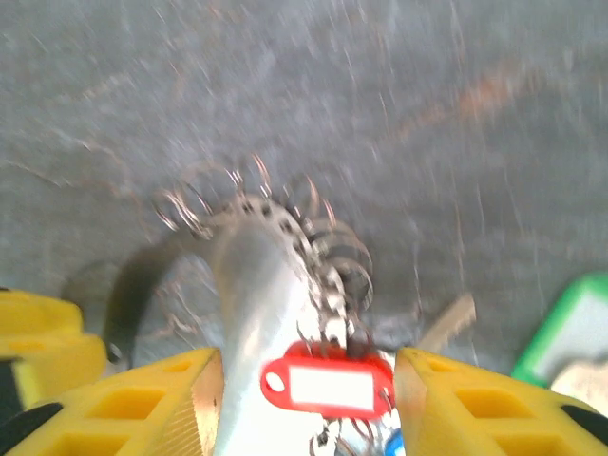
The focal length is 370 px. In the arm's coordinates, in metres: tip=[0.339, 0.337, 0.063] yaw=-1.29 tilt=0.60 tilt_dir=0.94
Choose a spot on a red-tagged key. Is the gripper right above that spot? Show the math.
Red-tagged key: pixel (328, 385)
Spot straight below the gripper: (357, 322)
Offset right in the image ≈ -0.008 m
Offset up in the image ≈ -0.021 m
Image right, in the arm's axes = (cos(yaw), sin(yaw)) = (cos(-1.29), sin(-1.29)) = (0.277, -0.961)
Image up, in the arm's axes = (-sin(yaw), cos(yaw)) = (0.961, 0.277)
Move = offset right · image right + offset up · image up = -0.008 · (0.277, -0.961) + (-0.021) · (0.961, 0.277) = (-0.022, 0.002) m
New position = tip + move = (0.339, 0.337) + (-0.022, 0.002) = (0.317, 0.339) m
Distance to move = √((-0.022)² + 0.002²) = 0.022 m
Lined up (within 0.02 m)? 0.022 ≥ 0.02, so no
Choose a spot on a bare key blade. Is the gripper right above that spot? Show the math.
Bare key blade: pixel (451, 323)
Spot straight below the gripper: (357, 322)
Offset right in the image ≈ 0.032 m
Offset up in the image ≈ 0.003 m
Image right, in the arm's axes = (cos(yaw), sin(yaw)) = (cos(-1.29), sin(-1.29)) = (0.277, -0.961)
Image up, in the arm's axes = (-sin(yaw), cos(yaw)) = (0.961, 0.277)
Move = offset right · image right + offset up · image up = 0.032 · (0.277, -0.961) + 0.003 · (0.961, 0.277) = (0.012, -0.030) m
New position = tip + move = (0.339, 0.337) + (0.012, -0.030) = (0.351, 0.307) m
Distance to move = √(0.012² + (-0.030)²) = 0.032 m
Lined up (within 0.02 m)? 0.032 ≥ 0.02, so no
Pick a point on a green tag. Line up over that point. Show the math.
Green tag: pixel (570, 332)
Spot straight below the gripper: (357, 322)
Offset right in the image ≈ 0.066 m
Offset up in the image ≈ 0.004 m
Image right, in the arm's axes = (cos(yaw), sin(yaw)) = (cos(-1.29), sin(-1.29)) = (0.277, -0.961)
Image up, in the arm's axes = (-sin(yaw), cos(yaw)) = (0.961, 0.277)
Move = offset right · image right + offset up · image up = 0.066 · (0.277, -0.961) + 0.004 · (0.961, 0.277) = (0.022, -0.062) m
New position = tip + move = (0.339, 0.337) + (0.022, -0.062) = (0.361, 0.275) m
Distance to move = √(0.022² + (-0.062)²) = 0.066 m
Lined up before the move (within 0.02 m)? 0.066 ≥ 0.02, so no
